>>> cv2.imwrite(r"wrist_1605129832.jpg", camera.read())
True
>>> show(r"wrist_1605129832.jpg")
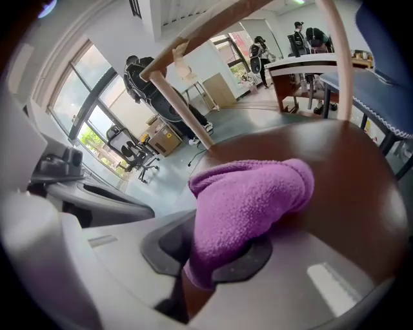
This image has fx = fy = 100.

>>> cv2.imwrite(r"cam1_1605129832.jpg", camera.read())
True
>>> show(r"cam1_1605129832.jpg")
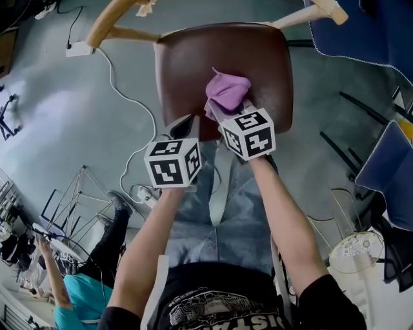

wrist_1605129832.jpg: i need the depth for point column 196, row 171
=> 24 cm.
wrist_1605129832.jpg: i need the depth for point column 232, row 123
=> 120 cm.
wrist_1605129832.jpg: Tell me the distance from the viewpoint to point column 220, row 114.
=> 170 cm.
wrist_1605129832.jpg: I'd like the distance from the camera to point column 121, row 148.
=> 135 cm.
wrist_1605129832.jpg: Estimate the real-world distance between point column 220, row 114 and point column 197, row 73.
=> 136 cm.
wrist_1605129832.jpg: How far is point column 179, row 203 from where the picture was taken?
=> 20 cm.
